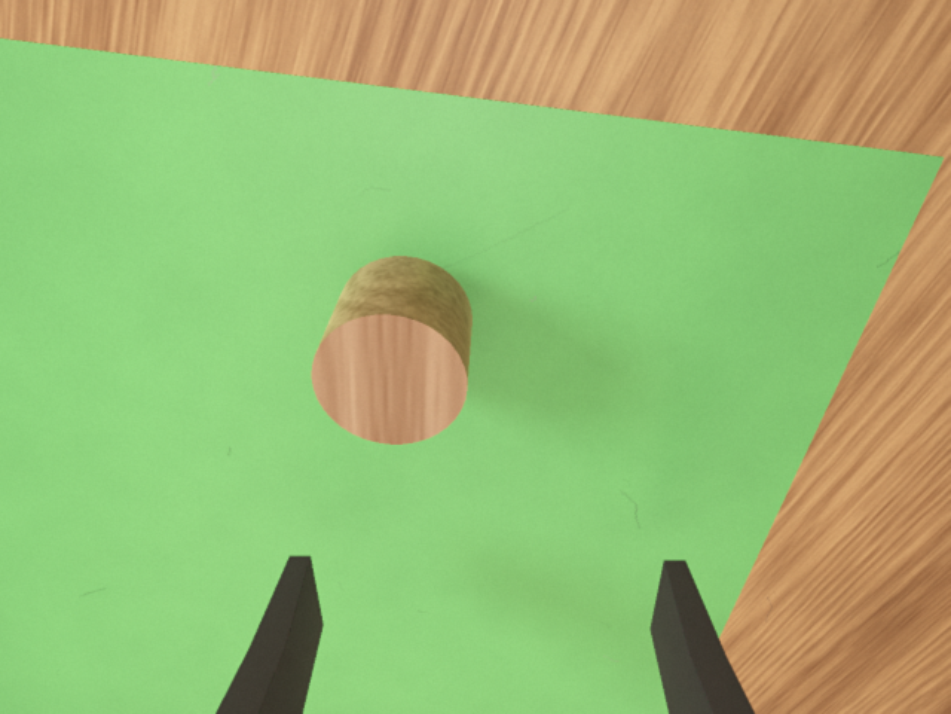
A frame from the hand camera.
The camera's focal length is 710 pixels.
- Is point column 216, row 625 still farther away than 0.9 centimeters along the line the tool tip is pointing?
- yes
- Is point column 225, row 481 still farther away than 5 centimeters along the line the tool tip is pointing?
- no
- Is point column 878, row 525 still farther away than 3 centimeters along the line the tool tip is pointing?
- no
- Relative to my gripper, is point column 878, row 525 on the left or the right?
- right
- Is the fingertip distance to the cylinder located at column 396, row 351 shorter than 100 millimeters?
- yes
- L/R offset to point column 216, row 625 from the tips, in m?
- 0.068 meters left
